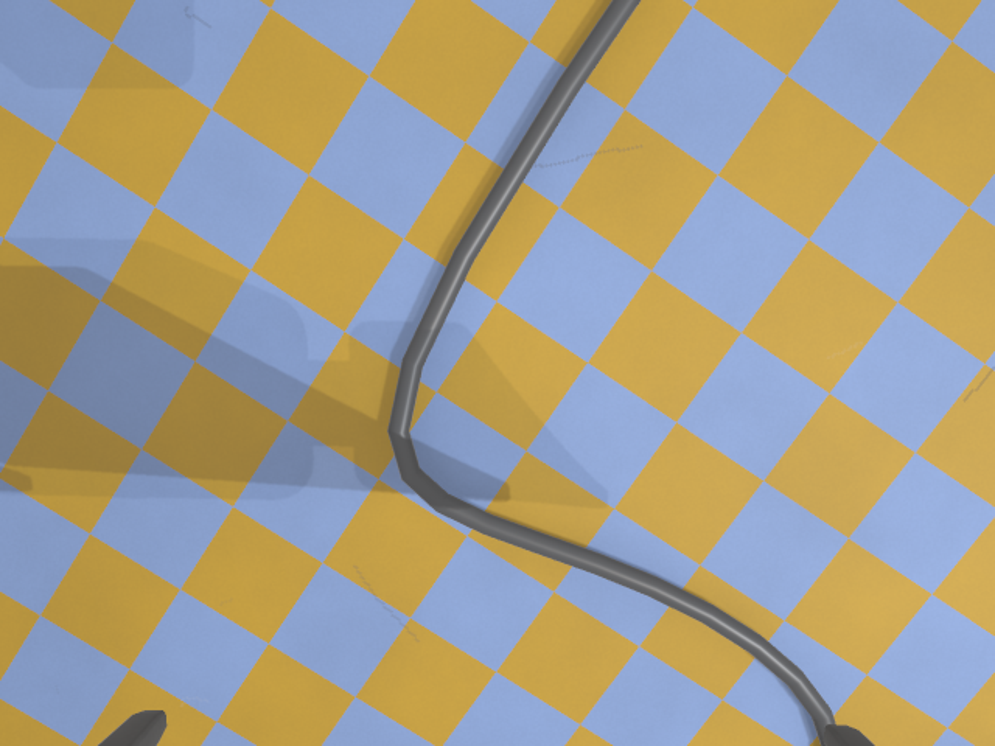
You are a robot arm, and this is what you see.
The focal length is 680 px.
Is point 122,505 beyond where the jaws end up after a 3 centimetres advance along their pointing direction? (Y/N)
Y

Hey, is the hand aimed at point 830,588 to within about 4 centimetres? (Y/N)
N

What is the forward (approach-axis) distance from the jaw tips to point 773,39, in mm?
~78 millimetres

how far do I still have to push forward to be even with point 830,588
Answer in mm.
~68 millimetres

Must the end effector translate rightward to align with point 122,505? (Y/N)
N

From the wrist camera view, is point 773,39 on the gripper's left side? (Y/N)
N

